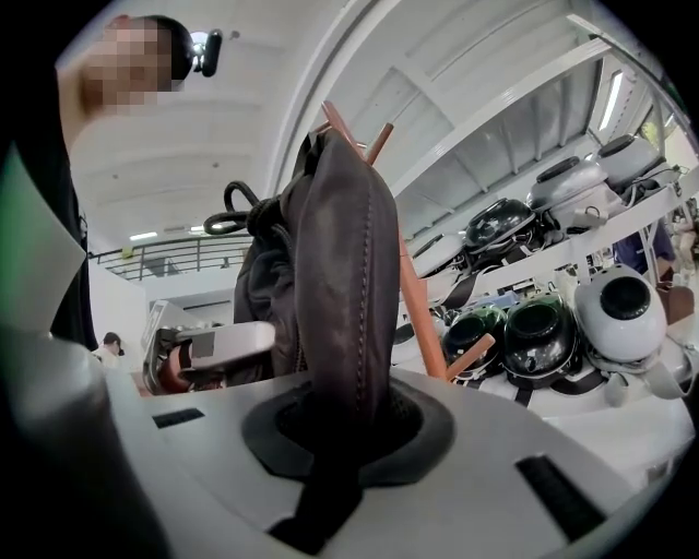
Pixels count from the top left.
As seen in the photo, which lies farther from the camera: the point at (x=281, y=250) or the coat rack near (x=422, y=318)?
the coat rack near (x=422, y=318)

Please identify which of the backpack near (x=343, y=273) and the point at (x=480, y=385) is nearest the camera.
the backpack near (x=343, y=273)

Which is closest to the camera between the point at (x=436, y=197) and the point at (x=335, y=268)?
the point at (x=335, y=268)

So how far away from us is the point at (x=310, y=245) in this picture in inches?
around 3.1 in

